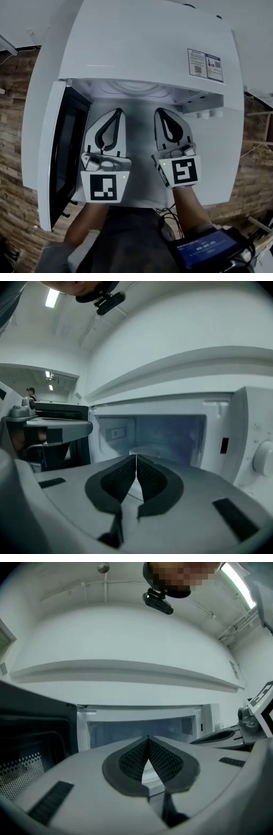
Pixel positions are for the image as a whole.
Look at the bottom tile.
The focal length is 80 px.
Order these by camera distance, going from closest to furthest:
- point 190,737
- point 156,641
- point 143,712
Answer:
point 143,712 < point 190,737 < point 156,641

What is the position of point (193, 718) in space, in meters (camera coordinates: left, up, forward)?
(-0.174, -0.064, 0.206)

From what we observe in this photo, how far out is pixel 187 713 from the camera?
19.3 centimetres

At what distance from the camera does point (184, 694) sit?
0.838m

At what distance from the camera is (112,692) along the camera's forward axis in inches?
28.83

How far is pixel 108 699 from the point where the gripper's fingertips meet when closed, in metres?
0.666

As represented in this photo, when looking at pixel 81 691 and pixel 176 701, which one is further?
pixel 176 701

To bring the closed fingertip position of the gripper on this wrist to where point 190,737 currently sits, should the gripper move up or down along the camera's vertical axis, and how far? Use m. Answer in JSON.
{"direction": "down", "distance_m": 0.076}

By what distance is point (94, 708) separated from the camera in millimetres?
142

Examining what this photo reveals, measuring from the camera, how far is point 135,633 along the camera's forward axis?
0.753m

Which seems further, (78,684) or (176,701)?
(176,701)

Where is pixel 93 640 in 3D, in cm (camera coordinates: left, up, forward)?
(44.4, 58.1, 66.6)

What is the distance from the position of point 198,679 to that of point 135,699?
36.99 inches

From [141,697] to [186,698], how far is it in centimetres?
52.7

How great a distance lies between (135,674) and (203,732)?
0.737 meters

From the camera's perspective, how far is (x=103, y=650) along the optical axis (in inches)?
25.86

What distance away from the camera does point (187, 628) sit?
3.228 feet

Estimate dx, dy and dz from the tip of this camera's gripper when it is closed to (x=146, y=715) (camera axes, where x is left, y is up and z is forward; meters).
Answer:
(0.000, 0.017, 0.057)

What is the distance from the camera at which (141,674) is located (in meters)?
0.810

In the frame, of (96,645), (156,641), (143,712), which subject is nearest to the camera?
(143,712)

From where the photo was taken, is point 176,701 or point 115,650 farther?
point 176,701

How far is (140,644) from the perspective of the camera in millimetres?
726

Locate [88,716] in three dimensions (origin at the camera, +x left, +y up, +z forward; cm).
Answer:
(8.9, -3.4, 13.8)

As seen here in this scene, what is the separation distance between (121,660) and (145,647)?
28.7 cm

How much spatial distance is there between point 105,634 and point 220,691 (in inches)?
74.87

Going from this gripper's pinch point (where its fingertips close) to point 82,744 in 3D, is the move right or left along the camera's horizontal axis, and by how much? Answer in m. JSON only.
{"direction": "left", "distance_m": 0.132}

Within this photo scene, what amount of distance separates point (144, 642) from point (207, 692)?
3.532 feet
